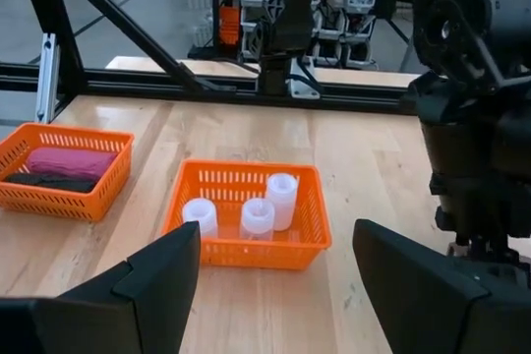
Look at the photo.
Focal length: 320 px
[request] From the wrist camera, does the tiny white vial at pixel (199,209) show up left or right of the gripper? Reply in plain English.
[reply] To line up with the tiny white vial at pixel (199,209), the gripper must shift left.
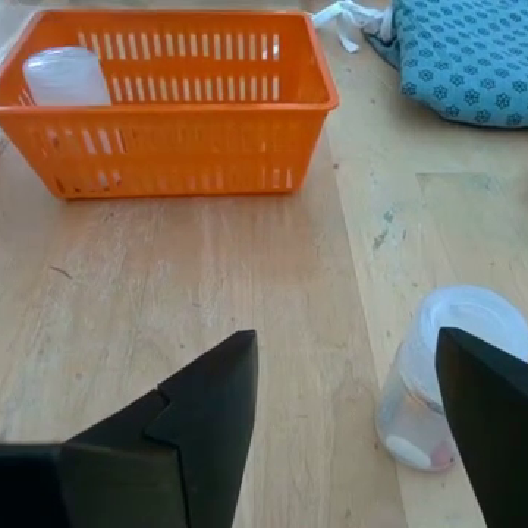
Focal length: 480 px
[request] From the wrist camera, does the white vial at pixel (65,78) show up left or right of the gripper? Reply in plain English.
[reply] To line up with the white vial at pixel (65,78), the gripper must shift left.
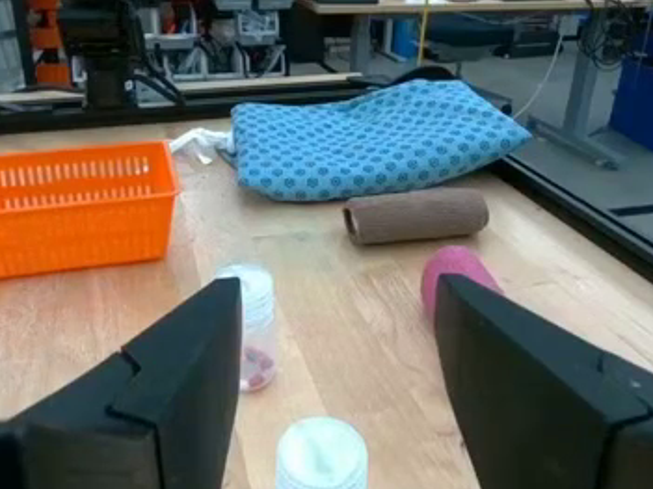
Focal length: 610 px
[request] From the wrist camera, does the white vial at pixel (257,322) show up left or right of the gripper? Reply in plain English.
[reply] To line up with the white vial at pixel (257,322), the gripper must shift left.
